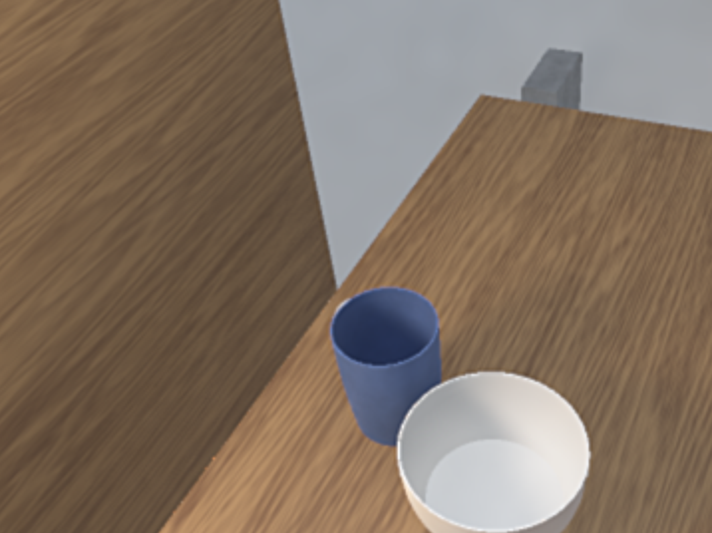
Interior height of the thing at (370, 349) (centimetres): 12.7
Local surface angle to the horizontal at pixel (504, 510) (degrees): 0
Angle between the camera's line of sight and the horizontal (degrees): 42
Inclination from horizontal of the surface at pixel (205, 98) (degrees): 90
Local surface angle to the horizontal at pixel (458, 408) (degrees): 79
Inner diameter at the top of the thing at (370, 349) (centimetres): 10.0
